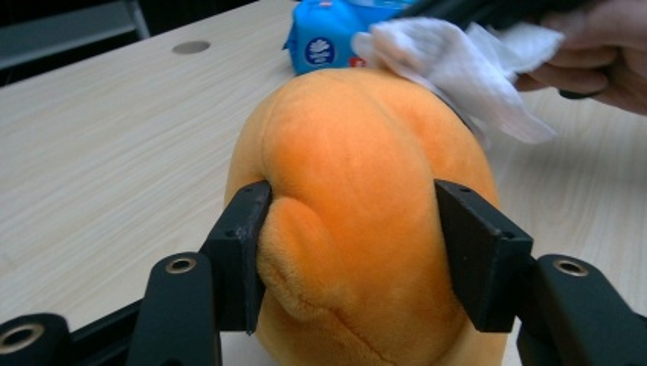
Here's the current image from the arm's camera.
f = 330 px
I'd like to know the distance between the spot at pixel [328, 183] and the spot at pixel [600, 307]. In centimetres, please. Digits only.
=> 5.6
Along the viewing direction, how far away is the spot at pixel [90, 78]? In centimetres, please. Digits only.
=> 38.2
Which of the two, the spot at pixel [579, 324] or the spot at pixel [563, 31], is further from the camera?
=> spot at pixel [563, 31]
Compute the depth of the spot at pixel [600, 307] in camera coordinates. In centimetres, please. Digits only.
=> 5.5
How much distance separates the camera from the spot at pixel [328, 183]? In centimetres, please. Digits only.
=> 8.2
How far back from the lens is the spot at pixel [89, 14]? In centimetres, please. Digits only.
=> 157.2
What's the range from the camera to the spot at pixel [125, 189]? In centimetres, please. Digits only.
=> 24.1
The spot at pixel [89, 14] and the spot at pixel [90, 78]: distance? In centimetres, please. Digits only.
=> 161.6
